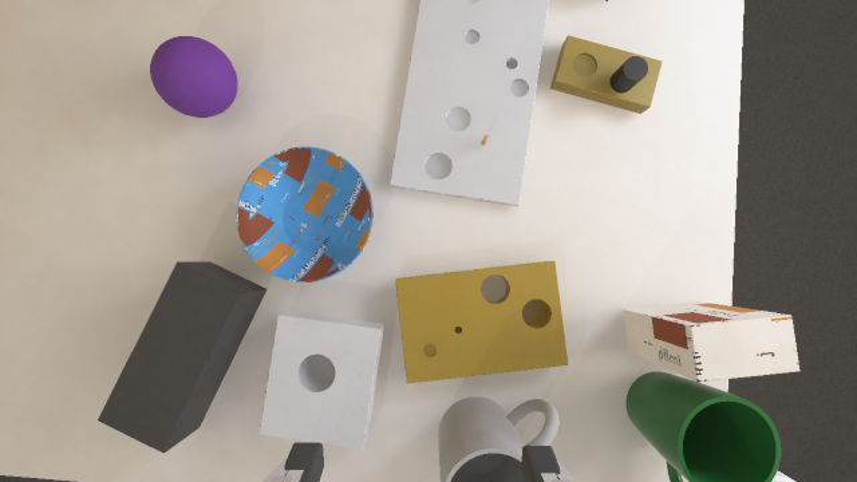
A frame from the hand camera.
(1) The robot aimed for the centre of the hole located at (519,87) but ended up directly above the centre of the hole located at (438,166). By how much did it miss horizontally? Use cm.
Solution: 10.7
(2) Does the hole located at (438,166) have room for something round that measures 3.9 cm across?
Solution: no
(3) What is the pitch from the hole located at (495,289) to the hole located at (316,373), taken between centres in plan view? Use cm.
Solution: 17.1
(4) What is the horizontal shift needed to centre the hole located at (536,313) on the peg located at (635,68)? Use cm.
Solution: 22.7
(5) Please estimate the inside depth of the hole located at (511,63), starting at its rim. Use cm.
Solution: 0.7
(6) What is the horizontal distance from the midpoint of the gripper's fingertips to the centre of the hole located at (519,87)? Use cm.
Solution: 23.1
